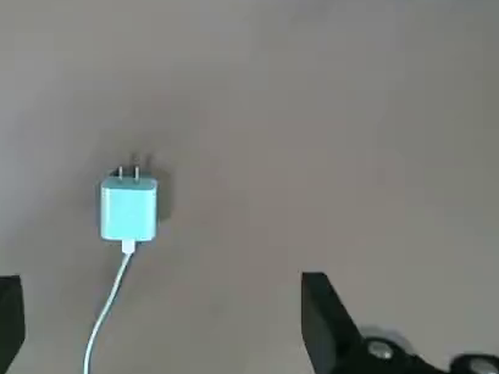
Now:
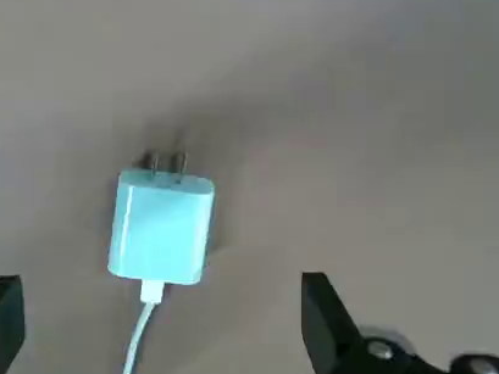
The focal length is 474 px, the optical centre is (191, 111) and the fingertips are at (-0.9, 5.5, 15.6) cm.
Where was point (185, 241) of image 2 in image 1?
[143, 219]
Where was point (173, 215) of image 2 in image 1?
[135, 204]
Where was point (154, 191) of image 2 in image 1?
[122, 191]
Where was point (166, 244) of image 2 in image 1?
[132, 220]
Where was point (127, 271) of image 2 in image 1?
[111, 235]
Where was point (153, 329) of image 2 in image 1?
[132, 269]
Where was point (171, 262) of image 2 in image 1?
[136, 230]
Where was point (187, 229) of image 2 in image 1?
[143, 211]
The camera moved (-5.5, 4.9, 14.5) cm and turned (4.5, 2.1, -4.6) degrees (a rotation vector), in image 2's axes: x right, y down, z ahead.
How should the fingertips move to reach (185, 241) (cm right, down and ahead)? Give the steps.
In image 1: (143, 219)
Lens distortion: small
Without the rotation = (143, 219) rotated by (-4.5, -2.1, 4.6) degrees = (114, 254)
Parallax in x = 114 - 185 = -71 px
Pixels from centre = 114 - 191 = -77 px
Depth = (focal length * move right - pixels from centre * move ahead) / parallax = (474 * (-5.5) - (-77) * 14.5) / (-71) = (-2607 - (-1116.5)) / (-71) = -1490.5 / (-71) = 21.0 cm
Right of the camera = (x - centre x) * depth / focal length = (185 - 191) * 21.0 / 474 = -0.3 cm
Down from the camera = (y - centre y) * depth / focal length = (241 - 111) * 21.0 / 474 = 5.8 cm
From the fingertips = (right, down, depth) - fingertips = (-0.3, 5.8, 21.0) - (-0.9, 5.5, 15.6) = (0.6, 0.3, 5.4) cm
Would the fingertips close on that exact spot? no
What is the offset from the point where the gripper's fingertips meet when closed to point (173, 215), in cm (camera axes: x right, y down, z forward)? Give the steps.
In image 1: (135, 204)
Lens distortion: small
Without the rotation = (135, 204) rotated by (-4.5, -2.1, 4.6) degrees = (107, 238)
Parallax in x = 107 - 173 = -66 px
Pixels from centre = 107 - 191 = -84 px
Depth = (focal length * move right - pixels from centre * move ahead) / parallax = (474 * (-5.5) - (-84) * 14.5) / (-66) = (-2607 - (-1218)) / (-66) = -1389 / (-66) = 21.0 cm
Right of the camera = (x - centre x) * depth / focal length = (173 - 191) * 21.0 / 474 = -0.8 cm
Down from the camera = (y - centre y) * depth / focal length = (215 - 111) * 21.0 / 474 = 4.6 cm
From the fingertips = (right, down, depth) - fingertips = (-0.8, 4.6, 21.0) - (-0.9, 5.5, 15.6) = (0.1, -0.9, 5.4) cm
Would the fingertips close on that exact spot? no
